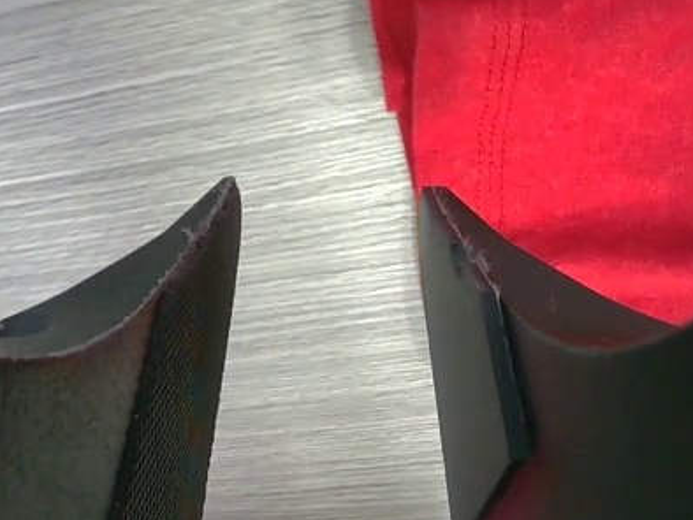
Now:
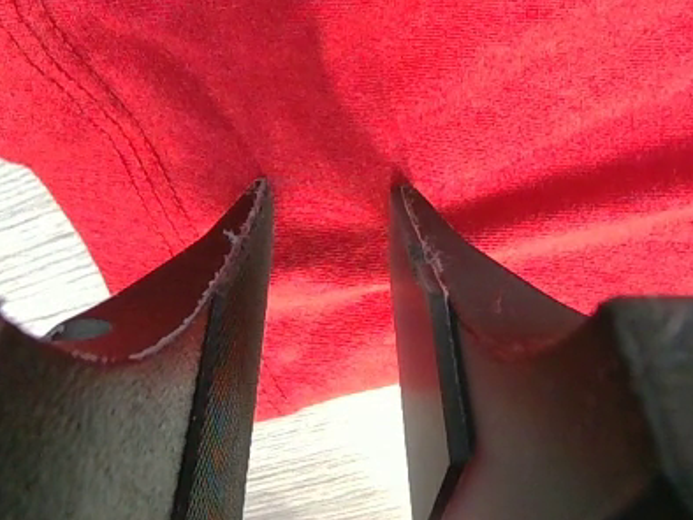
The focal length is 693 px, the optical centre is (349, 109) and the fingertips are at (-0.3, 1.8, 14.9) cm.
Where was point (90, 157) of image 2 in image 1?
[461, 136]
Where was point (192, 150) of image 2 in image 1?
[532, 146]
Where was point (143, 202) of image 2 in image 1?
[477, 180]
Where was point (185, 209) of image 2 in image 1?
[503, 192]
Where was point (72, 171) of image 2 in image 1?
[444, 144]
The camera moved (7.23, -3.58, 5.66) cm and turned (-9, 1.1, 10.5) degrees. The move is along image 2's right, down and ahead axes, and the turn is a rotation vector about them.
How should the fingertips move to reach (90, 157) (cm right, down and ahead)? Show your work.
Match in image 1: (461, 136)
Lens distortion: small
With the camera's turn undone = (461, 136) rotated by (9, -1.1, -10.5) degrees = (441, 8)
Parallax in x = 441 - 90 = 351 px
Pixels from centre = 441 - 349 = 92 px
Depth = (focal length * move right - pixels from centre * move ahead) / parallax = (693 * 7.23 - 92 * 5.66) / 351 = (5010.39 - 520.72) / 351 = 4489.67 / 351 = 12.8 cm
Right of the camera = (x - centre x) * depth / focal length = (90 - 349) * 12.8 / 693 = -4.8 cm
Down from the camera = (y - centre y) * depth / focal length = (157 - 109) * 12.8 / 693 = 0.9 cm
Offset = (right, down, depth) - fingertips = (-4.8, 0.9, 12.8) - (-0.3, 1.8, 14.9) = (-4.5, -0.9, -2.1) cm
If I closed now, would that point be between the fingertips? no
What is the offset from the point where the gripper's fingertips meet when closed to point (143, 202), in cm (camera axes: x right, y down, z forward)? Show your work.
Match in image 1: (477, 180)
Lens distortion: small
With the camera's turn undone = (477, 180) rotated by (9, -1.1, -10.5) degrees = (464, 48)
Parallax in x = 464 - 143 = 321 px
Pixels from centre = 464 - 349 = 115 px
Depth = (focal length * move right - pixels from centre * move ahead) / parallax = (693 * 7.23 - 115 * 5.66) / 321 = (5010.39 - 650.9) / 321 = 4359.49 / 321 = 13.6 cm
Right of the camera = (x - centre x) * depth / focal length = (143 - 349) * 13.6 / 693 = -4.0 cm
Down from the camera = (y - centre y) * depth / focal length = (202 - 109) * 13.6 / 693 = 1.8 cm
Offset = (right, down, depth) - fingertips = (-4.0, 1.8, 13.6) - (-0.3, 1.8, 14.9) = (-3.7, 0.0, -1.3) cm
If I closed now, would that point be between the fingertips? maybe
